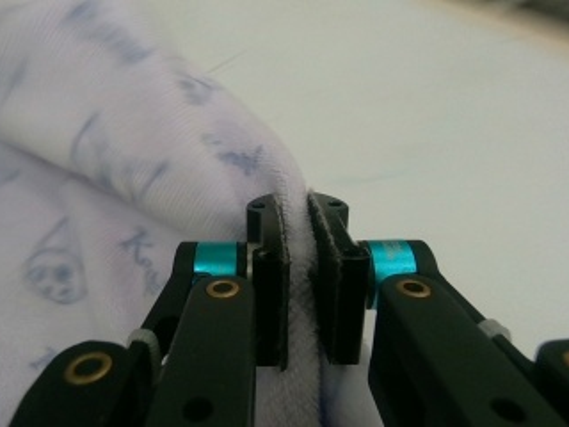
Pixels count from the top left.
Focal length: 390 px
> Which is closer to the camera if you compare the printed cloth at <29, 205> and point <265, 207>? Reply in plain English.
Point <265, 207>, by the look of it.
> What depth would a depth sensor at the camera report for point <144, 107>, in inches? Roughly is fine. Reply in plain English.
Somewhere near 5 inches.
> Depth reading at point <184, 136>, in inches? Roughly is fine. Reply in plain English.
Roughly 5 inches from the viewpoint.
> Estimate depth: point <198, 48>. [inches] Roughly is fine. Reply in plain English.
Depth: 10 inches.
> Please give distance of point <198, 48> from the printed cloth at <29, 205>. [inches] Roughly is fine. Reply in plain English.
I'd say 6 inches.
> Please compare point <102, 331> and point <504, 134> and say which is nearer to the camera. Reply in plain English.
Going with point <102, 331>.
